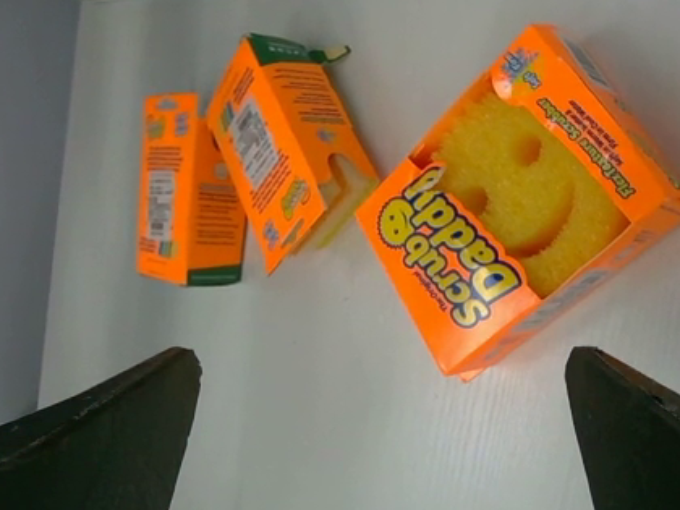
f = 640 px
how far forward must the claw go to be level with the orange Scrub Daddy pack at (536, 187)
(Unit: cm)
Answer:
about 12.9 cm
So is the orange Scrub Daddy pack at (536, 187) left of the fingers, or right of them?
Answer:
right
